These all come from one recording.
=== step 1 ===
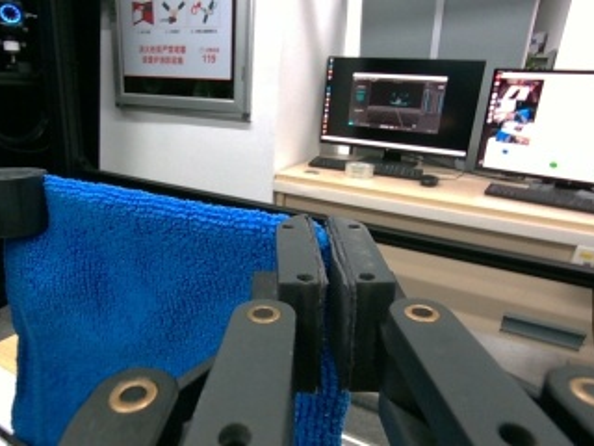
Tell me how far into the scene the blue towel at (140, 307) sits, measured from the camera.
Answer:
Roughly 0.161 m.
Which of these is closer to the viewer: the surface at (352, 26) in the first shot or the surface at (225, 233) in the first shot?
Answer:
The surface at (225, 233) in the first shot.
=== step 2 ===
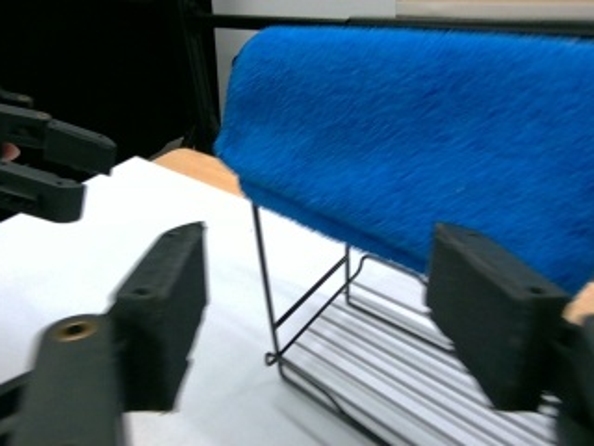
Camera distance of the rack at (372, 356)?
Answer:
Roughly 0.360 m.
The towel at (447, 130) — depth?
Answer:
Roughly 0.141 m.
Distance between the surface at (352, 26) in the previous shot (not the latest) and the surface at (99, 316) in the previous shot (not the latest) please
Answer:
Roughly 1.943 m.
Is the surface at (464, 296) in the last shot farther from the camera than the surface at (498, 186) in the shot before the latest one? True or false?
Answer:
False.
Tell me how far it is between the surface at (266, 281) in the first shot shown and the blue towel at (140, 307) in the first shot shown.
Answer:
Roughly 0.091 m.
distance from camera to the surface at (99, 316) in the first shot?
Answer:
Roughly 0.166 m.
